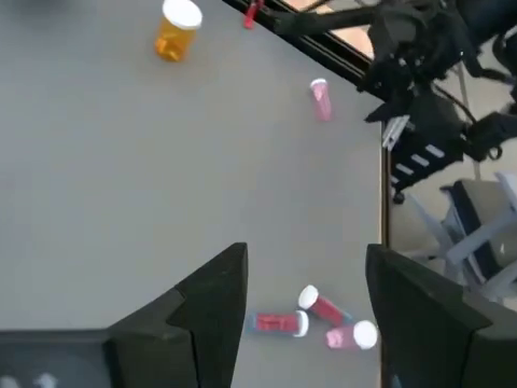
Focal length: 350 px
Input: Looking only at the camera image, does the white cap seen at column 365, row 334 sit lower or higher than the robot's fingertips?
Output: lower
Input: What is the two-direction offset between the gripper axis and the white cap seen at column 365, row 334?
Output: 80 millimeters right, 197 millimeters down
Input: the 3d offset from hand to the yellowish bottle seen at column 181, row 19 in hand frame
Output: 121 millimeters left, 111 millimeters up, 348 millimeters forward
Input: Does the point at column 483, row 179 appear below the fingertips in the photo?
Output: no
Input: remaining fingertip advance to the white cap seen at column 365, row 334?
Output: 189 millimeters
